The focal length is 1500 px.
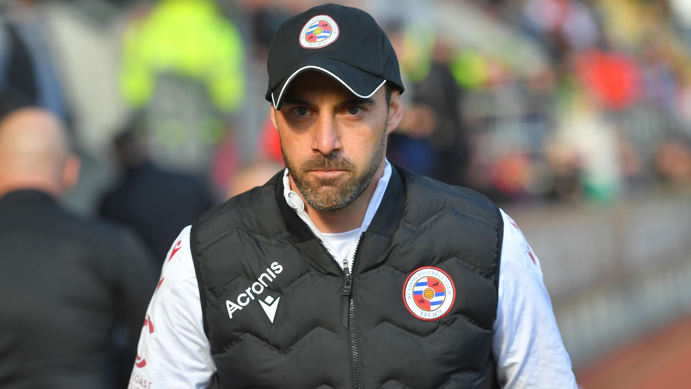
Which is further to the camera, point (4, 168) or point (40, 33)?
point (40, 33)

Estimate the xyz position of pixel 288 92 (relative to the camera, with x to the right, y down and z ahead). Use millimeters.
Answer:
(-155, -276, 4082)

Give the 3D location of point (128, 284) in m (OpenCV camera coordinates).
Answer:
(-0.92, 0.38, 6.38)

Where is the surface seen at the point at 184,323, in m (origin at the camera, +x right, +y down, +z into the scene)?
(-0.44, 0.35, 4.11)

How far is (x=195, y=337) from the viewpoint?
4.12 meters

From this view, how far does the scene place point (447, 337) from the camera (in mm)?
4027

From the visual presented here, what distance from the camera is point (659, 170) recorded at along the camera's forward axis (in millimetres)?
30516

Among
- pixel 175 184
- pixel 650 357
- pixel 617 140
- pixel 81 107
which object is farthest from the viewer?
pixel 617 140

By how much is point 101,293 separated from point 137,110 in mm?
7360

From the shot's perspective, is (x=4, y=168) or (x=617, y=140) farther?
(x=617, y=140)

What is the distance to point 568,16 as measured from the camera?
97.9 ft

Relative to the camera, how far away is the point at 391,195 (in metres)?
4.41

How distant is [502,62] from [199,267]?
22.9m

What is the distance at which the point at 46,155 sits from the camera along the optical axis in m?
6.68

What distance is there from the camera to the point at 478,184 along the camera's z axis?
1512cm

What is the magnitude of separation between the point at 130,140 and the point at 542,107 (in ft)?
54.2

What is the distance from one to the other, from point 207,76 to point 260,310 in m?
10.1

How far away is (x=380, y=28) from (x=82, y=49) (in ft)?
30.3

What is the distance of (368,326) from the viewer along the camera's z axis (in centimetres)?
404

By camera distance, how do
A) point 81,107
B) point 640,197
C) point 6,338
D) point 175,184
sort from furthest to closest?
1. point 640,197
2. point 81,107
3. point 175,184
4. point 6,338

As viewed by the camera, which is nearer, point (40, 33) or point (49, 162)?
point (49, 162)

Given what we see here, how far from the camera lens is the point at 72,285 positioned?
20.0ft

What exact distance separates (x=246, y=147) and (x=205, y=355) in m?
11.4
